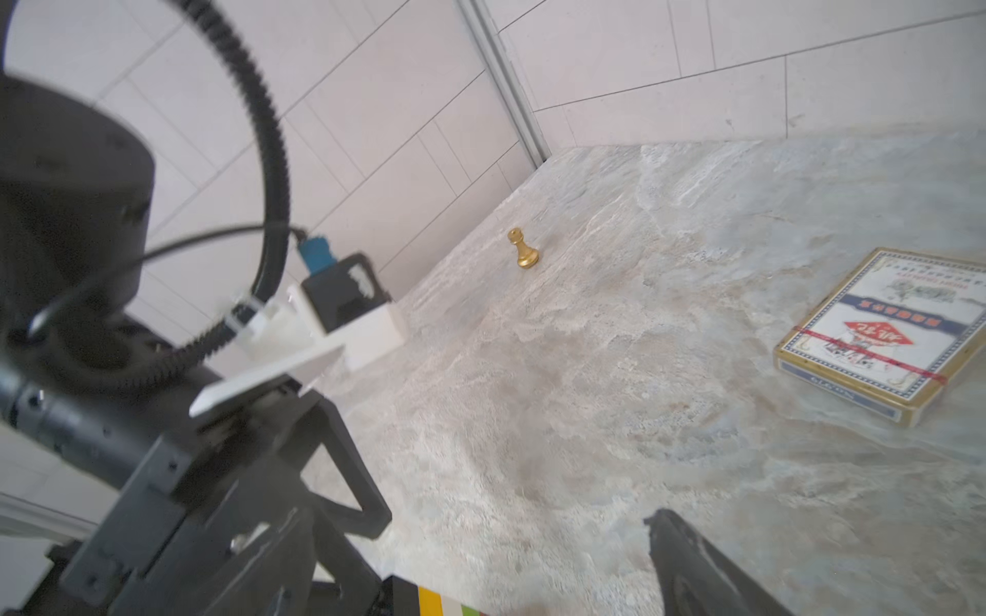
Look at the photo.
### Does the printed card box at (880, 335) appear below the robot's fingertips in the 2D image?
No.

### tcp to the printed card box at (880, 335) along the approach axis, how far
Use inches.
3.9 inches more.

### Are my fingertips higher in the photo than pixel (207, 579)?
Yes.

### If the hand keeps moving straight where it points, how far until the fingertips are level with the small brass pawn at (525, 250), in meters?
Approximately 0.378 meters.

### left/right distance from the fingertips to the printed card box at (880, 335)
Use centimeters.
21.0 centimeters right, roughly.

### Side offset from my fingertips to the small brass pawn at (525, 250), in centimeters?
About 5.8 centimeters right.

